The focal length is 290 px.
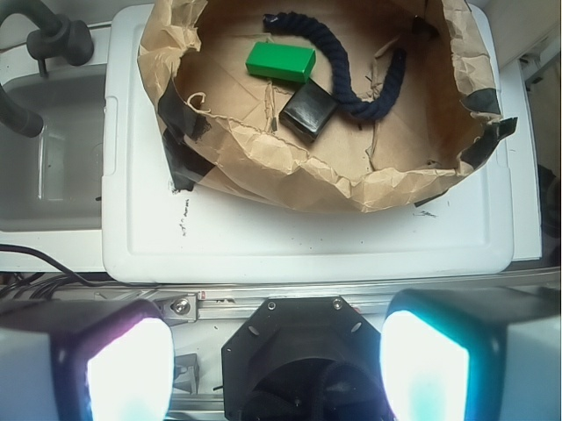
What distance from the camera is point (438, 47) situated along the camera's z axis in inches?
10.58

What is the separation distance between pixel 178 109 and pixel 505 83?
342 mm

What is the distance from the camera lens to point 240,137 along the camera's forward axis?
0.555 ft

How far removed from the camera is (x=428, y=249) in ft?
0.917

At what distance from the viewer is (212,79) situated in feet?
0.961

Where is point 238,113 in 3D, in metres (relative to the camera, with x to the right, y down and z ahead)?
(-0.029, -0.102, 0.291)

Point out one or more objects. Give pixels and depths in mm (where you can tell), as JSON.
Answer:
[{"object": "black box", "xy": [309, 113], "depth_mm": 270}, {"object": "black base plate", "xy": [299, 352]}, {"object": "green block", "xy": [279, 61], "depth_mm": 269}, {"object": "round brown paper nest", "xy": [290, 180], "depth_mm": 179}, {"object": "dark navy rope", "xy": [339, 67]}, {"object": "white tray", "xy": [307, 238], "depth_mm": 284}]

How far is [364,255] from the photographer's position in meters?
0.281

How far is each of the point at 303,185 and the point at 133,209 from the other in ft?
0.643

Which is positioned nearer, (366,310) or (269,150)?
(269,150)

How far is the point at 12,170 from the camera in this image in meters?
0.313

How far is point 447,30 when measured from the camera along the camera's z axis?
0.202m

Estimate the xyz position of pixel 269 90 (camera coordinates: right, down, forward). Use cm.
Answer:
(0.2, -12.5, 28.9)

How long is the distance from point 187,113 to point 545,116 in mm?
379

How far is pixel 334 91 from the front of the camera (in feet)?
0.915

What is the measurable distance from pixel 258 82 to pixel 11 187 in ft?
1.002
